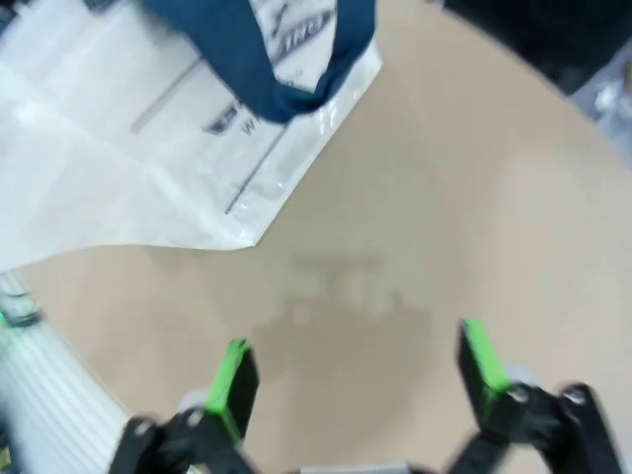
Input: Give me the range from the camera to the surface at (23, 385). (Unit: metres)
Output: About 0.586 metres.
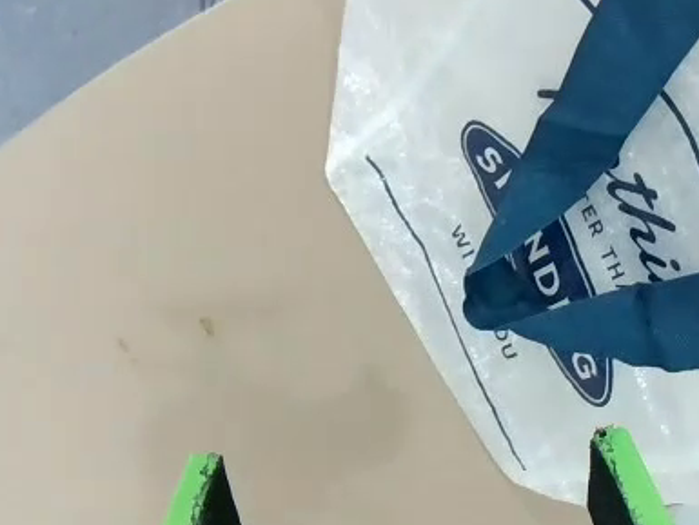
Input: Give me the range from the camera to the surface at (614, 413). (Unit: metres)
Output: About 0.282 metres.
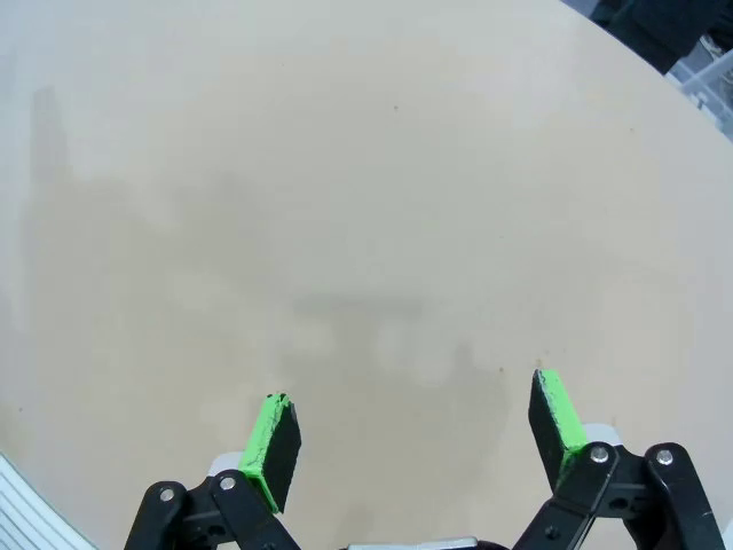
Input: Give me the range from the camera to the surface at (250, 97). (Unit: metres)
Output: About 0.262 metres.
